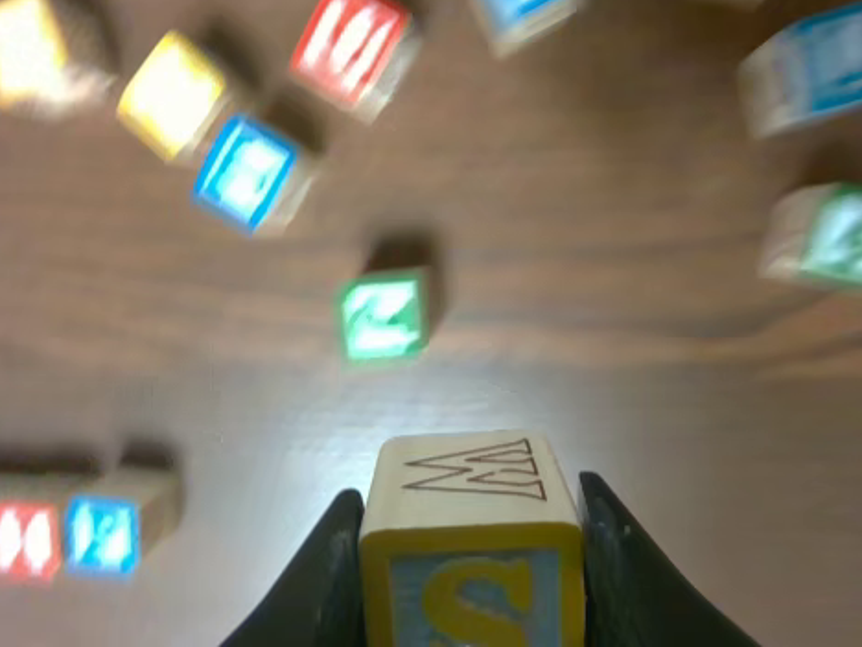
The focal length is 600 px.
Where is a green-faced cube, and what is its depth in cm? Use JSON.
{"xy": [846, 225], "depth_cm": 20.0}
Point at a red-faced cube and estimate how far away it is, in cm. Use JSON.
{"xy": [358, 45], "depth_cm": 21.1}
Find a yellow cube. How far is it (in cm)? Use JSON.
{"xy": [468, 528], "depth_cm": 7.8}
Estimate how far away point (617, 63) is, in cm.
23.0
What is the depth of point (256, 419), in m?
0.269
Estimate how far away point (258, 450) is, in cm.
27.1
